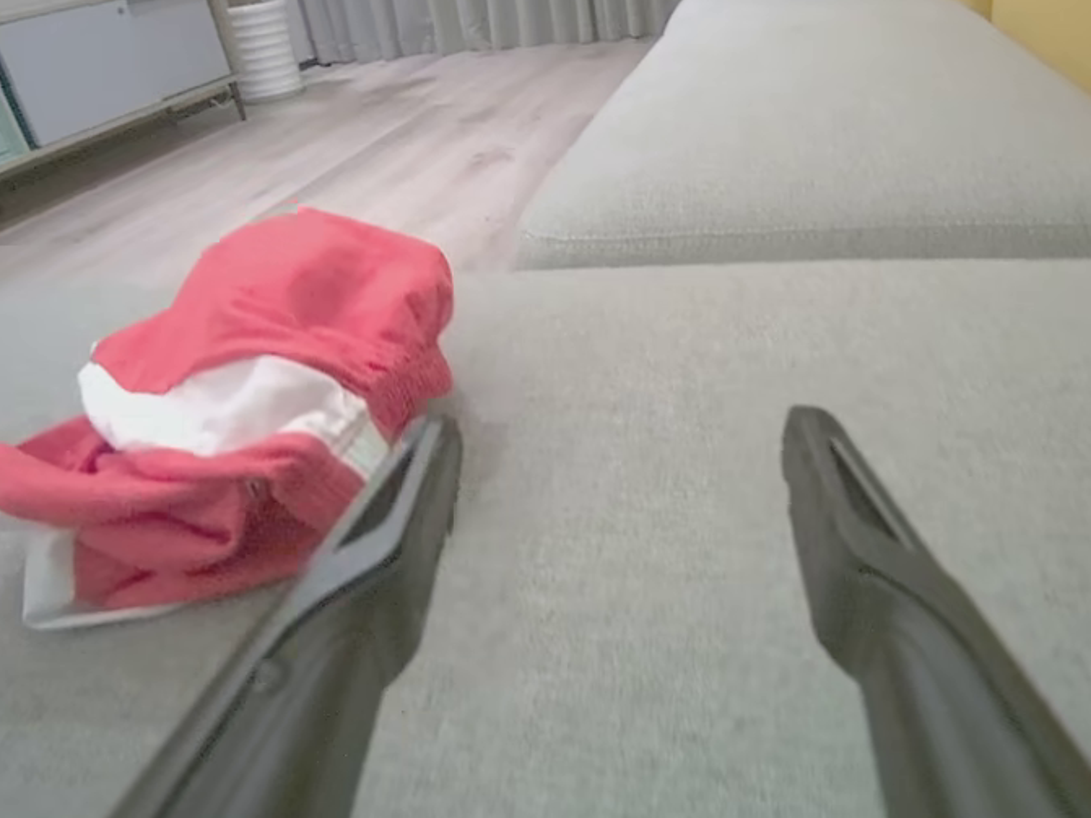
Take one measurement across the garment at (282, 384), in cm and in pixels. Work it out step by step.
Actual size ≈ 17.9 cm
Endpoints: (25, 598), (440, 254)
Size in the image = √((440 − 25)² + (598 − 254)²) = 539 px
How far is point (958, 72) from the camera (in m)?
0.843
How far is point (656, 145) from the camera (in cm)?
73.2
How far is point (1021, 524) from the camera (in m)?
0.246
